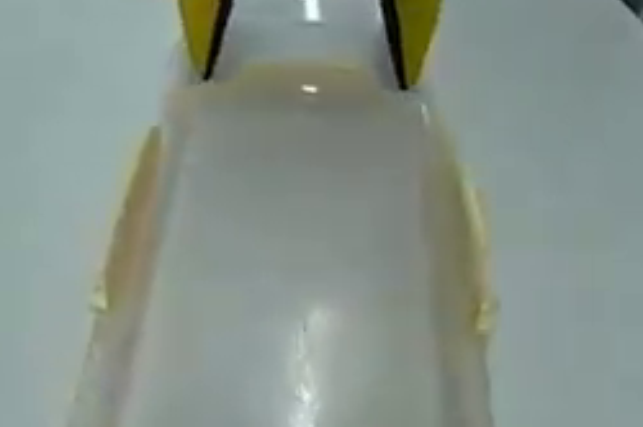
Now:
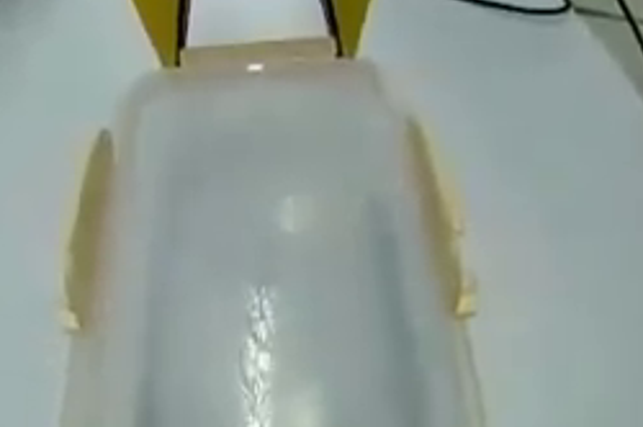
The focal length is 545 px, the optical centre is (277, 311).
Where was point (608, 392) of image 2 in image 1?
[527, 30]
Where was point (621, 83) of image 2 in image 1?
out of view
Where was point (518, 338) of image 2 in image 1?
out of view
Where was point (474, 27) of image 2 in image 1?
out of view
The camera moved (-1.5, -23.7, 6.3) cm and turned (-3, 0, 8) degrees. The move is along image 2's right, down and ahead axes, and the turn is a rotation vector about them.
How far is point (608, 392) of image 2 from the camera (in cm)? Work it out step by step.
In image 1: (527, 30)
Lens distortion: too large to triangulate
Depth by eye ≈ 19.8 cm
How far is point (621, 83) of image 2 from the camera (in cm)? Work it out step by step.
In image 1: out of view, so can't triangulate
Depth by eye ≈ 29.6 cm
